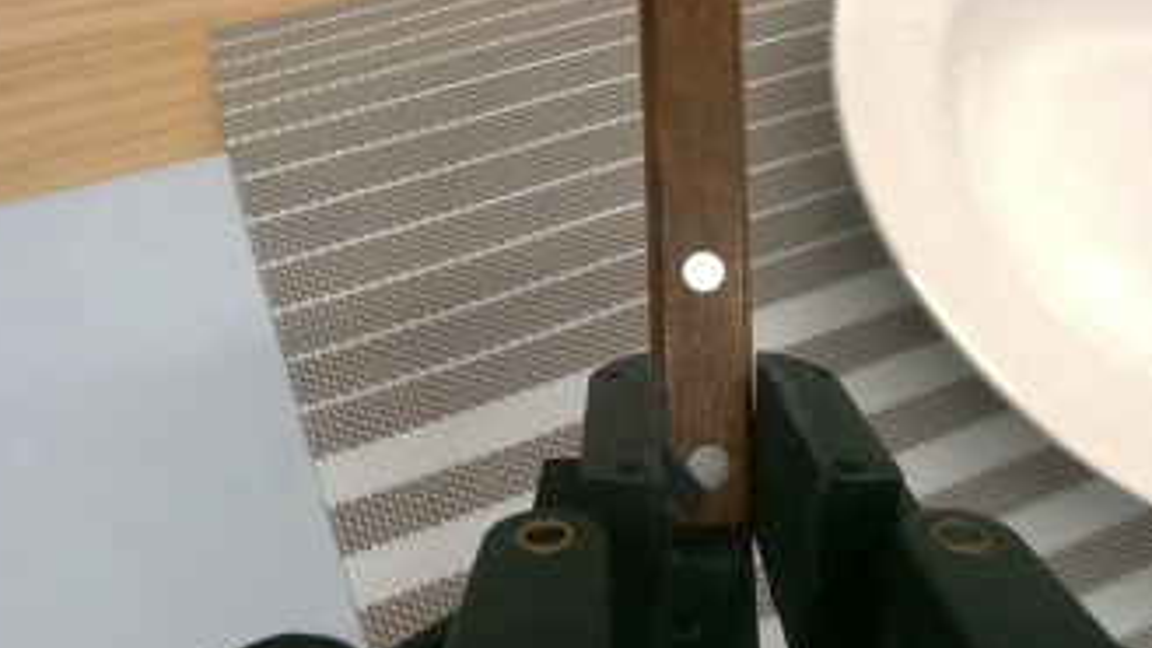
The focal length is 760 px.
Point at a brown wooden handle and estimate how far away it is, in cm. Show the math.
Position in the image: (716, 369)
Opposite edges: (648, 262), (742, 259)
Apparent size = sqrt((742 - 648)**2 + (262 - 259)**2) = 94 px
True size ~ 1.3 cm
Distance = focal length * true size / apparent size = 760 * 1.3 / 94 = 10.5 cm
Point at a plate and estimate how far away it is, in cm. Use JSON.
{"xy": [1108, 138], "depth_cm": 20.8}
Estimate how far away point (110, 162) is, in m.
0.21
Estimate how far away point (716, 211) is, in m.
0.10
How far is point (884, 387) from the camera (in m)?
0.18
